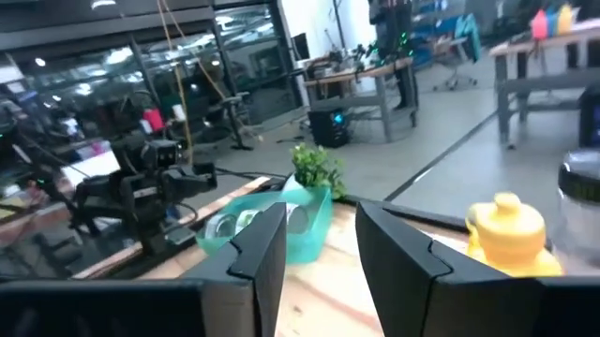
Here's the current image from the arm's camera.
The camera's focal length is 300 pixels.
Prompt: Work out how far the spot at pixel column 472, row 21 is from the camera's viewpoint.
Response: Approximately 4.63 m.

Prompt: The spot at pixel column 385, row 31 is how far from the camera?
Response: 3.74 m, roughly.

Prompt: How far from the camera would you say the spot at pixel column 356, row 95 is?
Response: Estimated at 3.81 m.

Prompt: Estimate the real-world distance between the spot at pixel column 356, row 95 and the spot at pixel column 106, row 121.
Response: ~3.34 m

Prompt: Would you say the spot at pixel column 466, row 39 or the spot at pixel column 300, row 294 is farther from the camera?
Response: the spot at pixel column 466, row 39

